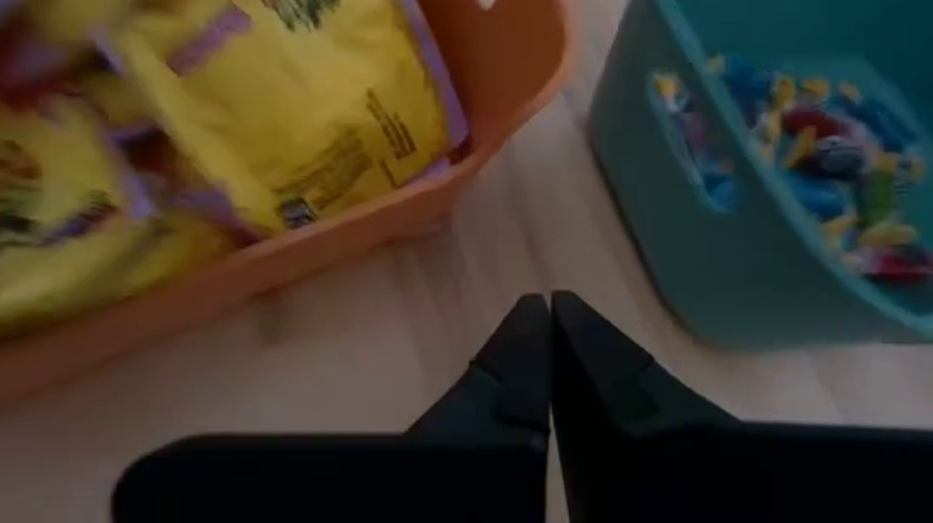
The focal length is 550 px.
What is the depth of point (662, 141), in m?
0.164
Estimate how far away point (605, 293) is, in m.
0.193
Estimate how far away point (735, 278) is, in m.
0.152
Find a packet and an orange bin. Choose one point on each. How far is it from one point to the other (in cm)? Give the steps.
Packet: at (275, 49), depth ≈ 14.7 cm
Orange bin: at (503, 41), depth ≈ 16.5 cm
Offset in the image plane ≈ 6.3 cm
Depth offset = 16.5 - 14.7 = 1.8 cm
Distance = sqrt(offset in the image plane^2 + depth offset^2) = sqrt(6.3^2 + 1.8^2) = 6.6 cm
